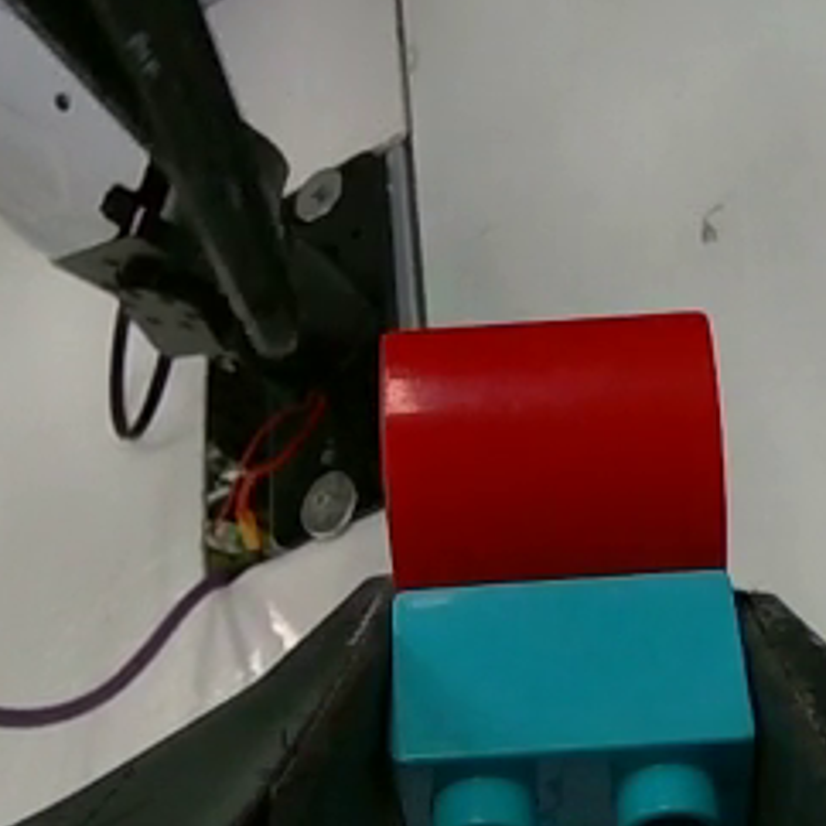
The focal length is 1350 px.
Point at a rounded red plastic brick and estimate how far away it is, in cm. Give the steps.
Pixel: (551, 445)
Opposite edges: (382, 462), (719, 439)
Size in pixels = sqrt((719 - 382)^2 + (462 - 439)^2) = 338 px
True size: about 3.2 cm
Depth = focal length * true size / size in pixels = 1350 * 3.2 / 338 = 12.8 cm
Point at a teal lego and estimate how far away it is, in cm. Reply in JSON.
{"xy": [571, 711], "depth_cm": 11.7}
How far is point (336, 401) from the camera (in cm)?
59.9
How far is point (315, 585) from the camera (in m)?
0.569
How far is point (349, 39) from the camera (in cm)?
71.3
